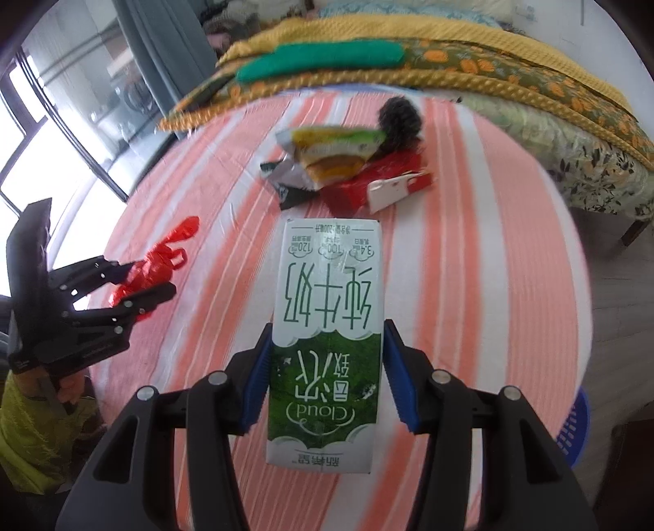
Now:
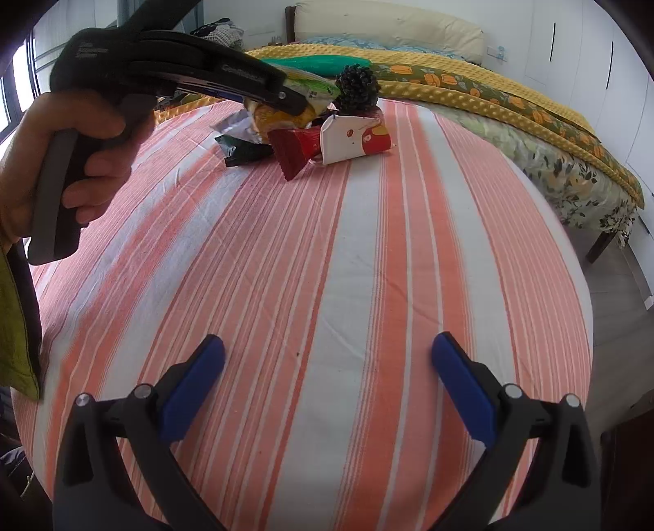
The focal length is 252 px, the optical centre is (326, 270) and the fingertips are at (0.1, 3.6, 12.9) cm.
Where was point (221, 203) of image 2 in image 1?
[283, 253]
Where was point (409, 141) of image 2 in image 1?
[450, 165]
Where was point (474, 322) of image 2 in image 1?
[480, 369]
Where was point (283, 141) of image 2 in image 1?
[335, 196]
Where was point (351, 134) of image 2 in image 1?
[396, 184]
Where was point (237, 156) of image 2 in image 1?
[291, 199]
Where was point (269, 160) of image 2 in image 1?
[320, 200]
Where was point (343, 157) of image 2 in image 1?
[389, 203]
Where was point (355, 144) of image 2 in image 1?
[400, 190]
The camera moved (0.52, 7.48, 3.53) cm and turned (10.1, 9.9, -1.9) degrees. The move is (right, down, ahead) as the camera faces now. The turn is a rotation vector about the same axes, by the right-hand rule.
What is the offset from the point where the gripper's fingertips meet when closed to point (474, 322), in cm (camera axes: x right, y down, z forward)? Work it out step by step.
In image 1: (480, 369)
Lens distortion: too large to triangulate
Depth ≈ 11.6 cm
Right of the camera ≈ 7.9 cm
Down from the camera ≈ 2.8 cm
Offset = (right, down, depth) - fingertips = (7.9, 2.8, 11.6) - (0.1, 3.6, 12.9) = (7.8, -0.8, -1.3) cm
Is that point where the fingertips would close? no
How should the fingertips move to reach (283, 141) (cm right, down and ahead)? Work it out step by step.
In image 1: (335, 196)
Lens distortion: too large to triangulate
Depth ≈ 17.3 cm
Right of the camera ≈ -3.3 cm
Down from the camera ≈ -9.9 cm
Offset = (right, down, depth) - fingertips = (-3.3, -9.9, 17.3) - (0.1, 3.6, 12.9) = (-3.4, -13.5, 4.4) cm
Is that point where the fingertips would close? no
